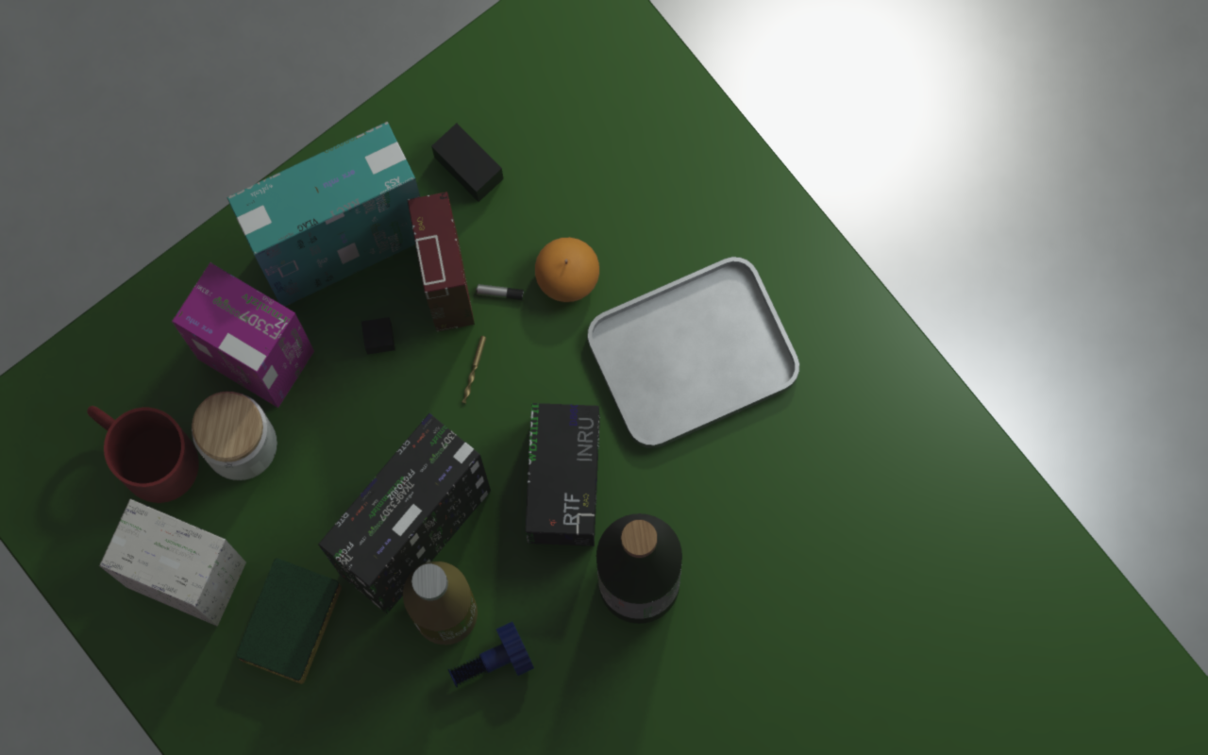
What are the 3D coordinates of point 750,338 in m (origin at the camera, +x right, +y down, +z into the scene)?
(0.140, -0.037, 2.963)

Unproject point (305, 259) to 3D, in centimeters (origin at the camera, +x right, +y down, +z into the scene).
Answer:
(-27.4, -10.9, 285.3)

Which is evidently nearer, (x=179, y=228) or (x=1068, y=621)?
(x=1068, y=621)

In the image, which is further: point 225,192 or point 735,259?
point 225,192

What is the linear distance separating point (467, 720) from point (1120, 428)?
4.049 ft

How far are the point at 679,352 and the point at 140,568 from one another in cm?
55.6

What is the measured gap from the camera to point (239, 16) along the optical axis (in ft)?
12.955

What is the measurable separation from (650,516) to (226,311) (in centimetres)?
42.6

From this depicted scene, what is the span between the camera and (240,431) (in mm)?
2847

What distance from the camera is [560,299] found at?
2.944 meters

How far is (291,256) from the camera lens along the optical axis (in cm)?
282.2

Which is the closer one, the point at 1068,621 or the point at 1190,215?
the point at 1068,621

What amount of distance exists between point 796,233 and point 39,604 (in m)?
1.270

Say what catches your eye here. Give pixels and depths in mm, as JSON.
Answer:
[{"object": "mug", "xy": [148, 453], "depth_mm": 2947}, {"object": "block", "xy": [467, 162], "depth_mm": 2961}]

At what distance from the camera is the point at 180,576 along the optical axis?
2.775 meters

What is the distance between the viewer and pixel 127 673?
9.549ft

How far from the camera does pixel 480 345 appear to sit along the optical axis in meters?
2.962

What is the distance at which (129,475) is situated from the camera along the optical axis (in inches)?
115.87
